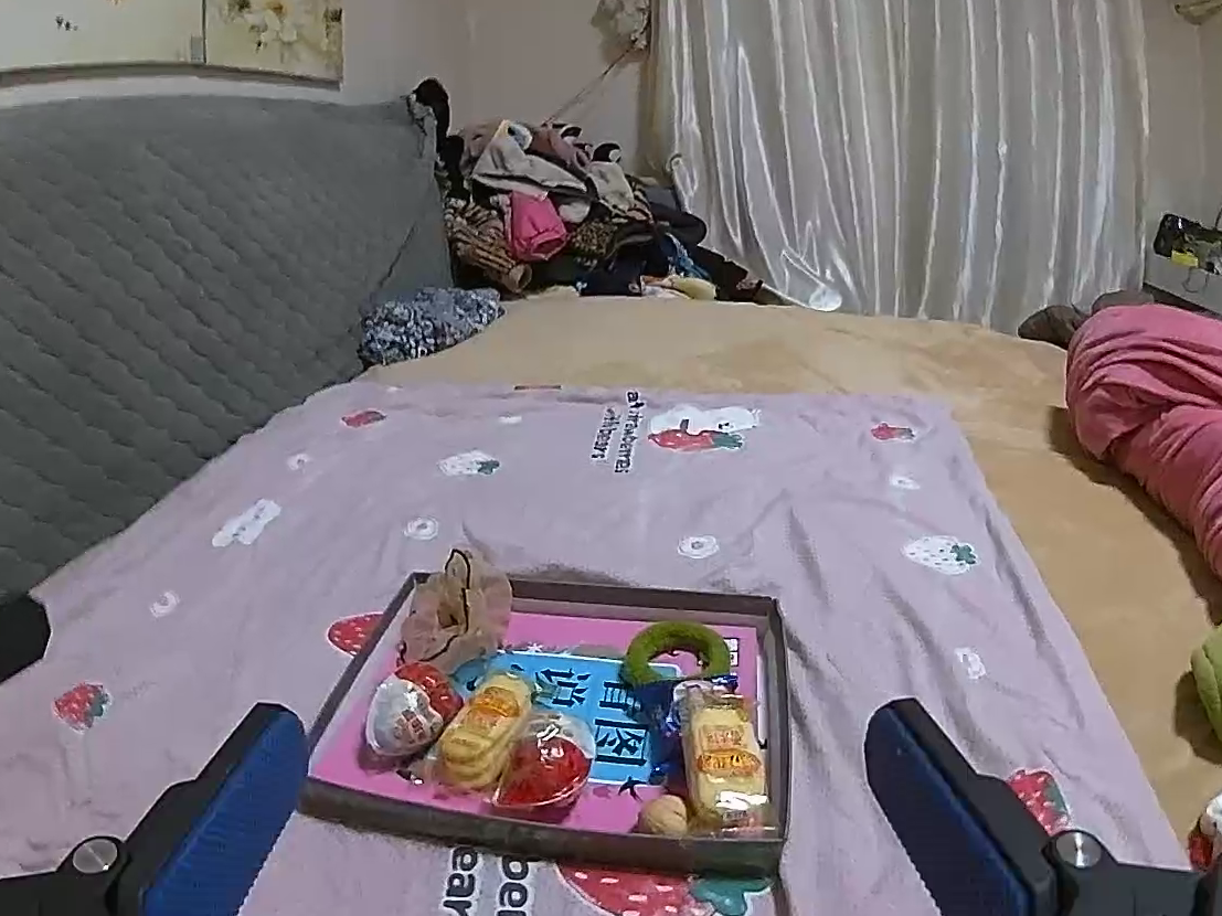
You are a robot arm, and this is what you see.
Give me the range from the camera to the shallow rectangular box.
36.5 cm.
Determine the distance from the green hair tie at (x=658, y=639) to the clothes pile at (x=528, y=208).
159.2 cm.
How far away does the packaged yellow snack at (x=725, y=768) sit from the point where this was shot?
35.0 cm.
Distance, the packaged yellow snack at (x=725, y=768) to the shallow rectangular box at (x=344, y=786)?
22.3 cm.
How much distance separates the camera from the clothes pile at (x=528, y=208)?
176.0 cm.
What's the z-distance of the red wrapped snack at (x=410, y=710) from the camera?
40.5 cm.
